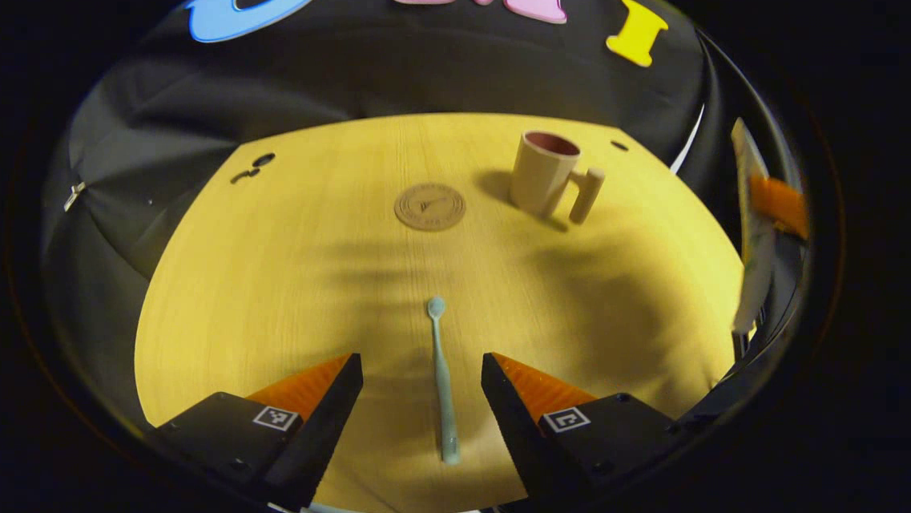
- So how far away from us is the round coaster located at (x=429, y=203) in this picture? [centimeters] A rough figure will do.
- 34 centimeters
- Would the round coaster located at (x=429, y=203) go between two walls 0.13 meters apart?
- Yes
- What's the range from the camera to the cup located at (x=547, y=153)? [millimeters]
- 249 millimeters
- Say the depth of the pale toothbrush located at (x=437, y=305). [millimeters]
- 237 millimeters
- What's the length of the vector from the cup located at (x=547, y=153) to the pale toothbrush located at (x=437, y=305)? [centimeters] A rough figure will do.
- 22 centimeters
